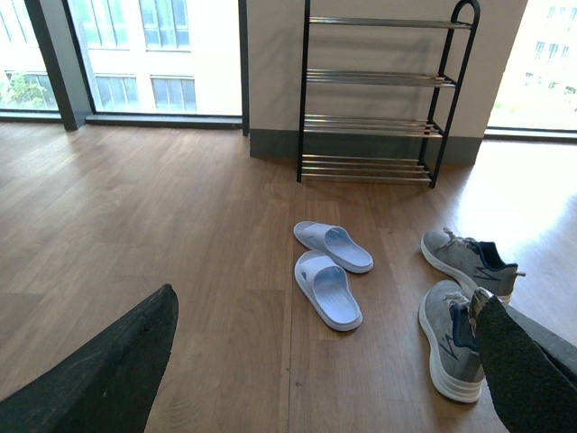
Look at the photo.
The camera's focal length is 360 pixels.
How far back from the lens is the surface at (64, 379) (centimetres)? Maybe 6.5 centimetres.
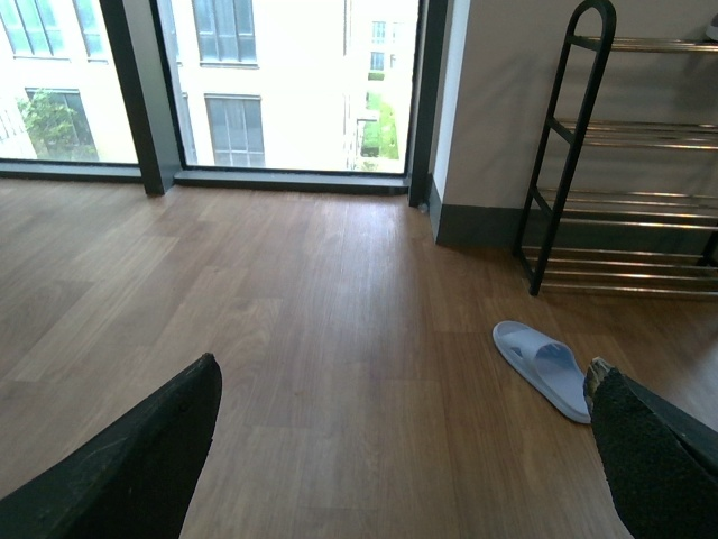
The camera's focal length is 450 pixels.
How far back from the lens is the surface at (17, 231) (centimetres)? Maybe 125.7 centimetres.
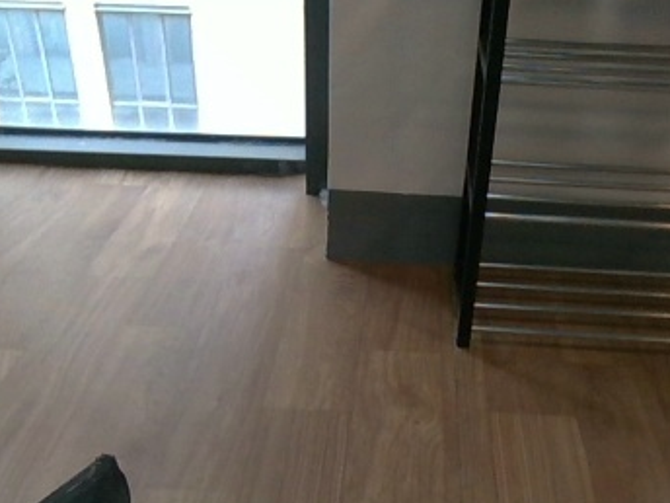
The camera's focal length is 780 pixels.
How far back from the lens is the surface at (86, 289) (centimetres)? Maybe 116.2 centimetres.
